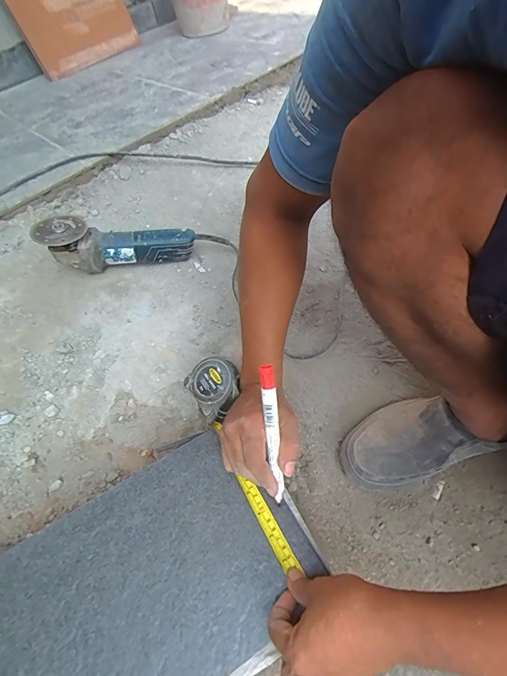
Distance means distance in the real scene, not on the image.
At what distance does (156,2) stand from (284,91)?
3.001ft

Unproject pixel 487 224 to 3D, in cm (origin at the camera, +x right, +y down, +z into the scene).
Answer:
(14.1, -6.9, 21.2)

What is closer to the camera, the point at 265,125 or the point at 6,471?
the point at 6,471

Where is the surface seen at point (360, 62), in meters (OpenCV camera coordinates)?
(0.073, -0.188, 0.239)

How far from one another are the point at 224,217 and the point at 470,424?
631mm

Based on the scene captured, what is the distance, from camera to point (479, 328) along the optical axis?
0.882ft

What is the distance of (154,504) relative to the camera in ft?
1.36

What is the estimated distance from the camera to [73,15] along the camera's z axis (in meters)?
1.28

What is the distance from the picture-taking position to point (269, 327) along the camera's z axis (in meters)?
0.42

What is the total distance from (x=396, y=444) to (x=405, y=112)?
15.46 inches

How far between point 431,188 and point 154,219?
718 mm

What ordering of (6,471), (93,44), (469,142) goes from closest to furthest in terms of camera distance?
(469,142) → (6,471) → (93,44)

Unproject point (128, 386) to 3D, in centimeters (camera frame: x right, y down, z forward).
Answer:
(-20.4, 7.9, 57.1)

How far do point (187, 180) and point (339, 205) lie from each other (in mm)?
709

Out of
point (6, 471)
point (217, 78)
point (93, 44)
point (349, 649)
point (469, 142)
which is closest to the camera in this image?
point (469, 142)

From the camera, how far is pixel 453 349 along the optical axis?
32.0 cm

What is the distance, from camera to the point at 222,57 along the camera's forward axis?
3.823ft

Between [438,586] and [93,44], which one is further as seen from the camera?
[93,44]

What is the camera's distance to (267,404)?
0.36 metres

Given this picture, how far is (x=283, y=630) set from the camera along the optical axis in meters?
0.30

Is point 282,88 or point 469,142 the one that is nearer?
point 469,142

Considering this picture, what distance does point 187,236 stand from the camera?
2.304 ft

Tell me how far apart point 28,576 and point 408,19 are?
0.59 metres
